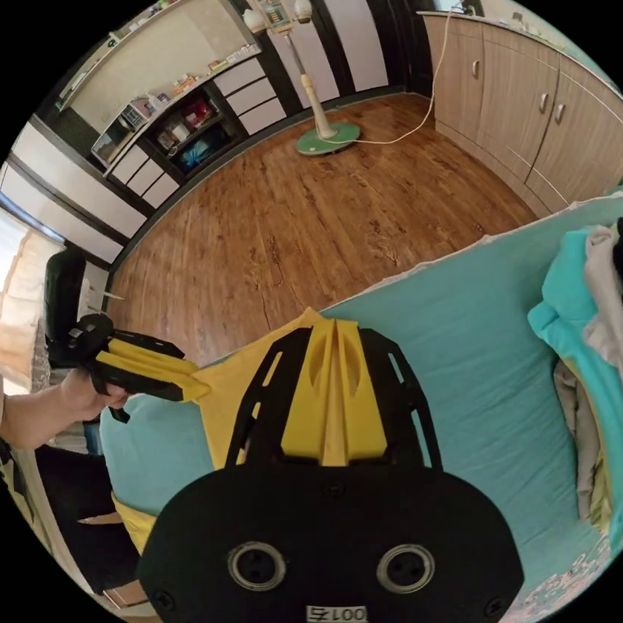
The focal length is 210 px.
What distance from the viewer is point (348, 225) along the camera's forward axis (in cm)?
115.8

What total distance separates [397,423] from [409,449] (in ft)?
0.033

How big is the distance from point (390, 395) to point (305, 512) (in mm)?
50

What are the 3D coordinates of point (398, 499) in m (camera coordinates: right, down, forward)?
(0.021, 0.047, 0.036)

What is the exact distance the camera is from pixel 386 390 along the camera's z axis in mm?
73

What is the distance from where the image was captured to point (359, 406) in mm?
69

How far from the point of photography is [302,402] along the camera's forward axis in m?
0.072

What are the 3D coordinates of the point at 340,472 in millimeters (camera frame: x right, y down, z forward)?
(7, 42, 45)

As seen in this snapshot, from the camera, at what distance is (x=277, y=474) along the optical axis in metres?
0.045

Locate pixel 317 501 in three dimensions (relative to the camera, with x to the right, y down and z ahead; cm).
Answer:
(0.0, 4.7, 3.8)

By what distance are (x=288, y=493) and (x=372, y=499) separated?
0.021 metres

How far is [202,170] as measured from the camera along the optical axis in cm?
196.9

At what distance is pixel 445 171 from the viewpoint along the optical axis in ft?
3.238

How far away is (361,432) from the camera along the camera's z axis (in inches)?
2.38

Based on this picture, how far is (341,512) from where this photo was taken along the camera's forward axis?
0.117 feet
